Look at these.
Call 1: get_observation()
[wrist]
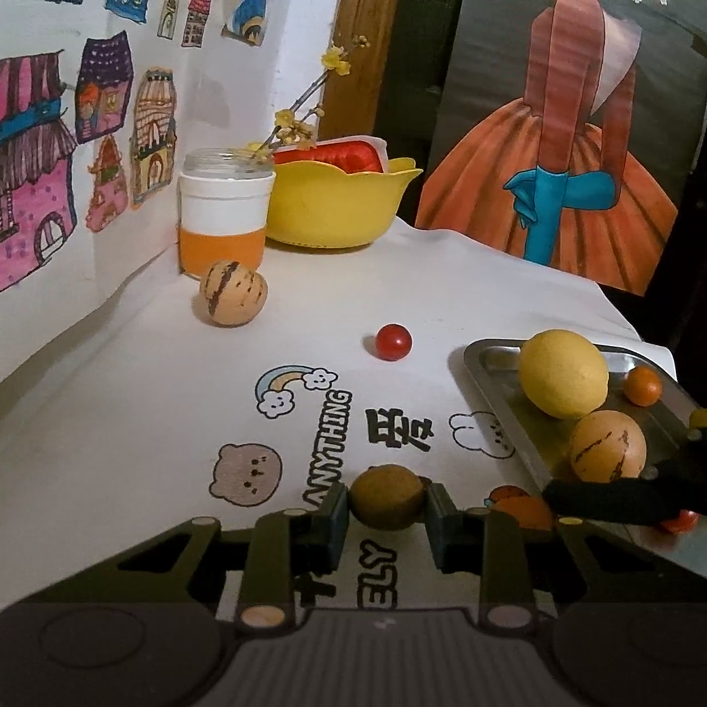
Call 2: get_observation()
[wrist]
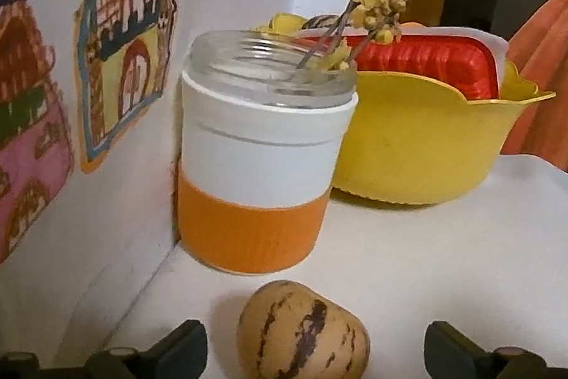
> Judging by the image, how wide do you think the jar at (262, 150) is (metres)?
0.075 m
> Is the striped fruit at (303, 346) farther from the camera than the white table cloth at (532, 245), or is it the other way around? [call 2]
the white table cloth
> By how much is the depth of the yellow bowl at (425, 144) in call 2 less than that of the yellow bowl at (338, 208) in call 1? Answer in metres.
0.110 m
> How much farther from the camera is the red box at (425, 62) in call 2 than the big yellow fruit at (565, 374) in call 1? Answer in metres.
0.050 m
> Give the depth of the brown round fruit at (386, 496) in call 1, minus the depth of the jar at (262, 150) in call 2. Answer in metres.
-0.044 m
